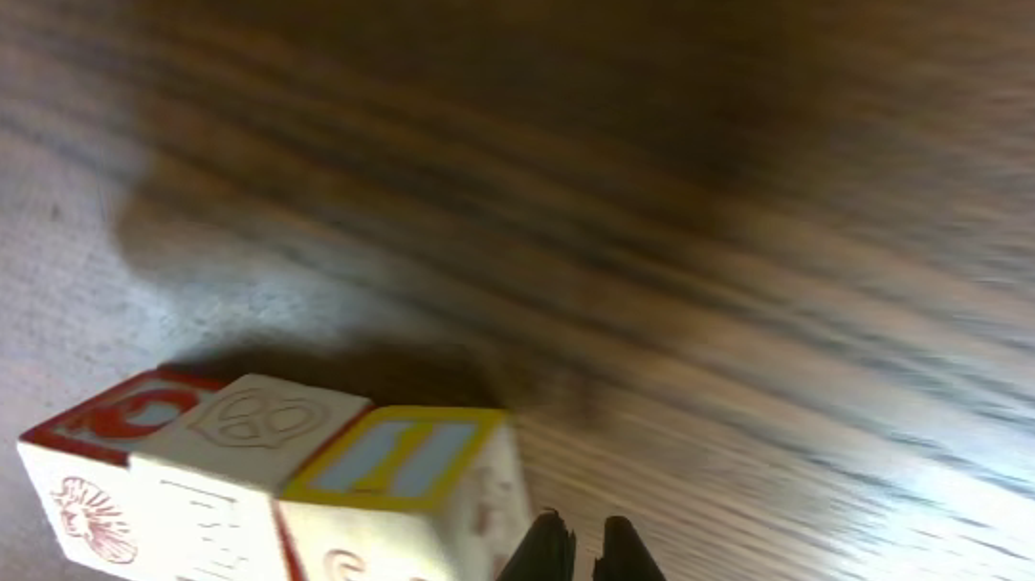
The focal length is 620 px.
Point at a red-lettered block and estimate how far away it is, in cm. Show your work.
Position in the image: (77, 448)
Edges: (87, 564), (128, 381)
Span in pixels = sqrt((128 - 87)^2 + (564 - 381)^2) = 188 px
Physical span: about 3.8 cm
Distance = focal length * physical span / span in pixels = 620 * 3.8 / 188 = 12.5 cm
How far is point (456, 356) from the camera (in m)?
0.115
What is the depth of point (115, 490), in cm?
11.3
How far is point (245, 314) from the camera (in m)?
0.128
